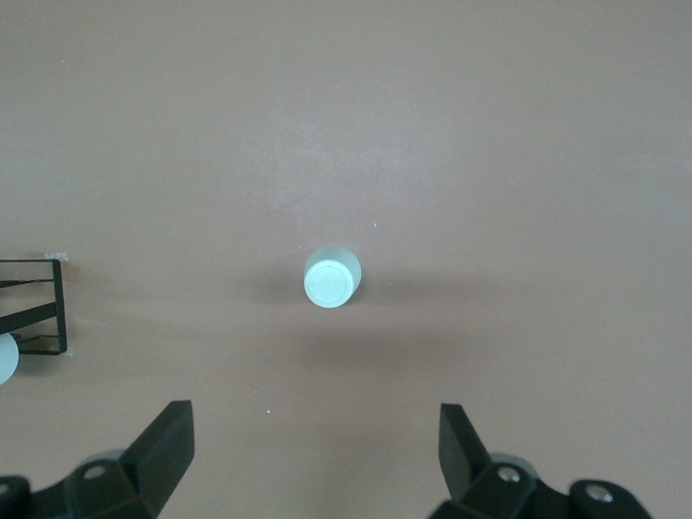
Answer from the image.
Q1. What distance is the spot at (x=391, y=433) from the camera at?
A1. That's 589 mm.

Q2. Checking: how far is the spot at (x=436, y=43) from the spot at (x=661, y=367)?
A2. About 529 mm apart.

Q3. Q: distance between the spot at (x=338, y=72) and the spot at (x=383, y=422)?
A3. About 473 mm.

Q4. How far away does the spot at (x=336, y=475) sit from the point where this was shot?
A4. It's about 598 mm away.

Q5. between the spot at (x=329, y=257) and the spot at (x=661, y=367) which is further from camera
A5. The spot at (x=661, y=367) is the farther one.

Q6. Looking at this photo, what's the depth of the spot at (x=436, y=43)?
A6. 522 mm or so.

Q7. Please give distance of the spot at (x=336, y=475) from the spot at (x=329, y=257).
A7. Roughly 331 mm.

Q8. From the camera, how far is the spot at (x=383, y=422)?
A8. About 587 mm.

